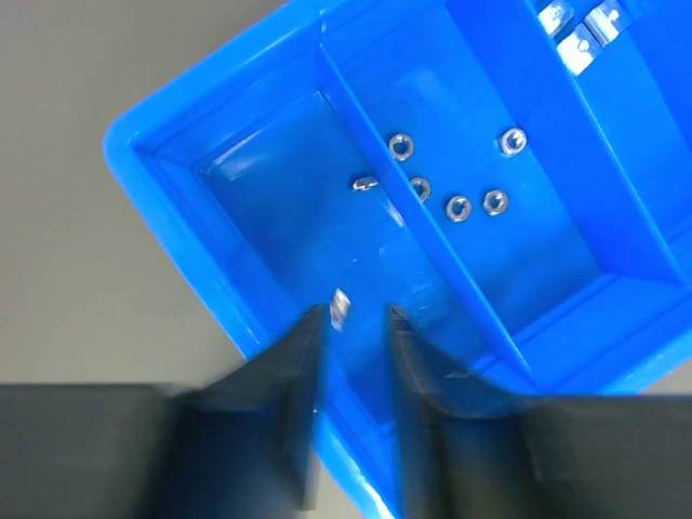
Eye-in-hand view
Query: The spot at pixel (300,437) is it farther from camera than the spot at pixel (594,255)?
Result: No.
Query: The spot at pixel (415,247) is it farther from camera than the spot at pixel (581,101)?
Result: Yes.
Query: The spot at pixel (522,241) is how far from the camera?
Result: ~10 inches.
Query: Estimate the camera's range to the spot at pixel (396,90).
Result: ~9 inches.
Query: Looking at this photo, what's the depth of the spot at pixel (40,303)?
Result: ~9 inches.
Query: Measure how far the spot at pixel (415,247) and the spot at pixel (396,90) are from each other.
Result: ~3 inches.
